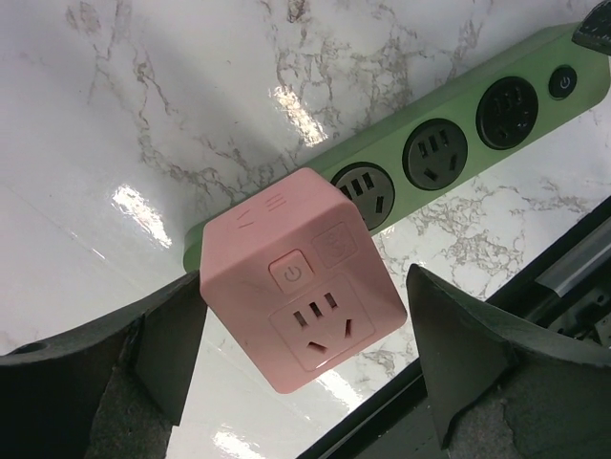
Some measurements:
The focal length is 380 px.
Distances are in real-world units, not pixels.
The segment joining pixel x=398, y=23 and pixel x=570, y=245 has a length of 8.6 in.
The segment joining pixel x=136, y=348 and pixel x=221, y=97 has a length of 5.3 in.
The segment joining pixel x=283, y=421 and pixel x=456, y=421 has a length of 7.5 in.
The depth of pixel x=136, y=348 is 3.5 in.
